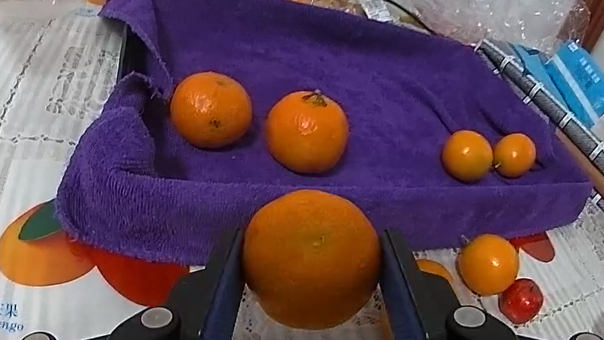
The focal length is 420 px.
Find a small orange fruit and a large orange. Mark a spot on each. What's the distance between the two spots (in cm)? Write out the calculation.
Small orange fruit: at (211, 104), depth ≈ 19.5 cm
Large orange: at (312, 256), depth ≈ 10.3 cm
Offset across the image ≈ 6.6 cm
Depth offset = 19.5 − 10.3 = 9.2 cm
Distance = √(offset across the image² + depth offset²) = √(6.6² + 9.2²) = 11.3 cm
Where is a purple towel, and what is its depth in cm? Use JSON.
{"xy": [140, 193], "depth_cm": 13.3}
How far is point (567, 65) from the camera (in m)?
0.452
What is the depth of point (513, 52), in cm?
41.2
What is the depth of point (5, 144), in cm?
16.4
